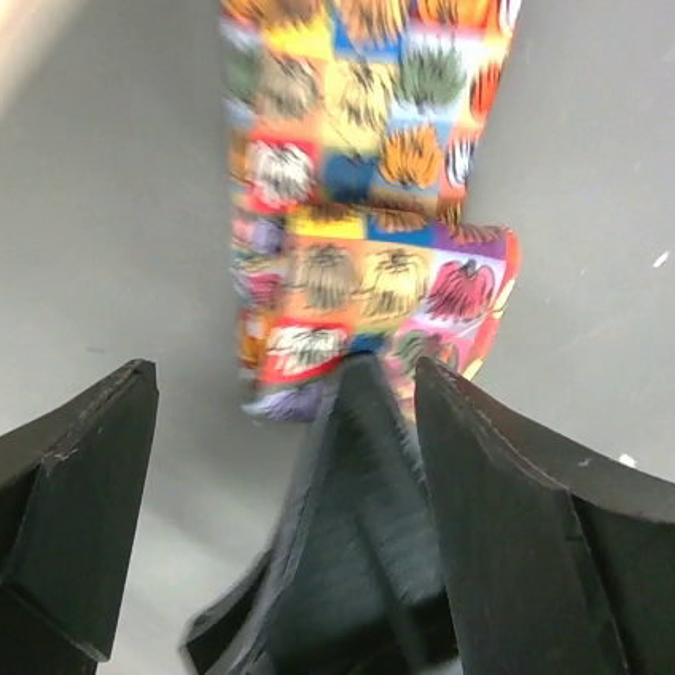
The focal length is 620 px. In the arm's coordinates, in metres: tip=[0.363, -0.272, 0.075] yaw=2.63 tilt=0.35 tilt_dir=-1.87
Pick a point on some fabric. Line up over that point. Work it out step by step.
Fabric: pixel (368, 21)
Where the gripper would land: (289, 327)
Error right in the image: about 0.018 m
Error up in the image: about 0.073 m
Image right, in the arm's axes = (cos(yaw), sin(yaw)) = (cos(2.63), sin(2.63)) = (-0.872, 0.490)
Image up, in the arm's axes = (-sin(yaw), cos(yaw)) = (-0.490, -0.872)
Move = error right * image right + error up * image up = 0.018 * (-0.872, 0.490) + 0.073 * (-0.490, -0.872) = (-0.051, -0.055) m
New position = tip + move = (0.363, -0.272) + (-0.051, -0.055) = (0.312, -0.327) m
Length of the move = sqrt((-0.051)^2 + (-0.055)^2) = 0.075 m
Already lined up (within 0.02 m)? 0.075 >= 0.02, so no
